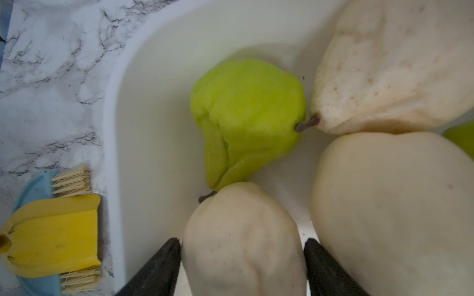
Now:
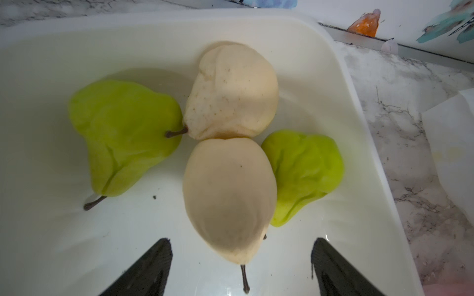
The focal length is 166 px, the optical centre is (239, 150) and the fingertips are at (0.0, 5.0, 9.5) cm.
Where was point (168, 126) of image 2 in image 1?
[295, 115]
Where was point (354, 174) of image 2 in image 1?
out of view
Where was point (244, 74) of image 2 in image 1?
[458, 11]
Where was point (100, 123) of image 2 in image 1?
[220, 112]
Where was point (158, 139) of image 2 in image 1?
[282, 133]
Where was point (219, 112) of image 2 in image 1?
[385, 90]
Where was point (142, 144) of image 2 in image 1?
[263, 139]
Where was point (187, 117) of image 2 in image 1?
[321, 102]
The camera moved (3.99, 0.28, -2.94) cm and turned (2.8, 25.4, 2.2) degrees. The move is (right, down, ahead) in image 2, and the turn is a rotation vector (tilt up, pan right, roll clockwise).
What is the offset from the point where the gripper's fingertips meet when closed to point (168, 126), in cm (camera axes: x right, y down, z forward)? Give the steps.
In image 1: (295, 115)
Lens distortion: small
Corrected for the turn = (295, 115) rotated by (-2.8, -25.4, -2.2) degrees = (218, 124)
Disparity in x = 218 - 168 = 50 px
Pixels from centre = 218 - 239 = -21 px
Depth = (focal length * move right - pixels from centre * move ahead) / disparity = (166 * 3.99 - (-21) * (-2.94)) / 50 = (662.34 - 61.74) / 50 = 600.6 / 50 = 12.0 cm
Right of the camera = (x - centre x) * depth / focal length = (168 - 239) * 12.0 / 166 = -5.1 cm
Down from the camera = (y - centre y) * depth / focal length = (126 - 150) * 12.0 / 166 = -1.7 cm
Offset = (right, down, depth) - fingertips = (-5.1, -1.7, 12.0) - (0.0, 5.0, 9.5) = (-5.1, -6.7, 2.5) cm
Between the fingers? no
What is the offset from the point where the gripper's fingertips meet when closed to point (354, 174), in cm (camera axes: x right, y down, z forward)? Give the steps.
In image 1: out of view, so can't triangulate
Depth ≈ 14.3 cm
Right of the camera ≈ 9.9 cm
Down from the camera ≈ 1.9 cm
Offset = (right, down, depth) - fingertips = (9.9, 1.9, 14.3) - (0.0, 5.0, 9.5) = (9.9, -3.1, 4.8) cm
Between the fingers? no
